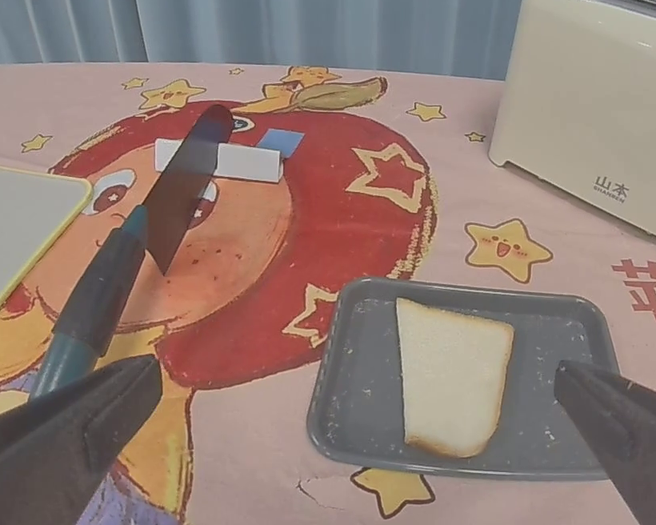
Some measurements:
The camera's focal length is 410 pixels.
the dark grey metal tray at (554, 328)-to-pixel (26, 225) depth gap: 8 cm.
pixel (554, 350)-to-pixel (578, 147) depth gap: 5 cm.
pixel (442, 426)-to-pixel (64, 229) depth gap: 12 cm.
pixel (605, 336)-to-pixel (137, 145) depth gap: 18 cm.
